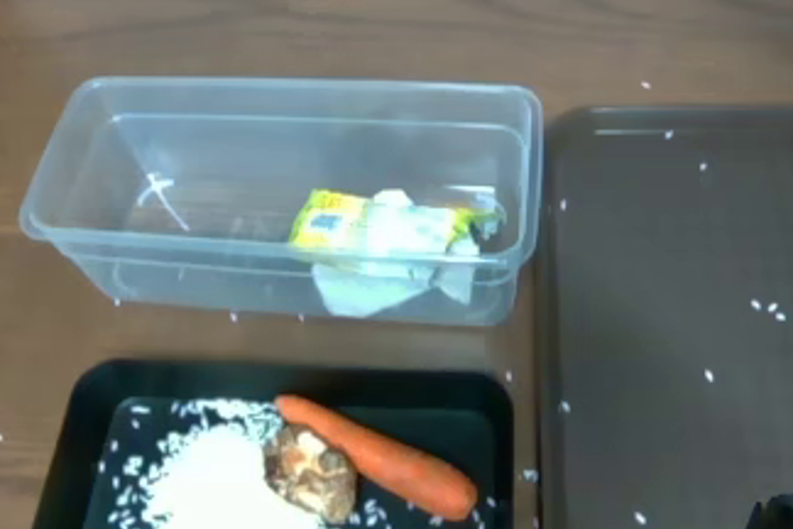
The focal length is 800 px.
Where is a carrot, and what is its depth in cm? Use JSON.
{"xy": [392, 464], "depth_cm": 45.7}
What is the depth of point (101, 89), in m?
0.555
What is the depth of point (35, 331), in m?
0.566
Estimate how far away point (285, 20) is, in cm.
70.8
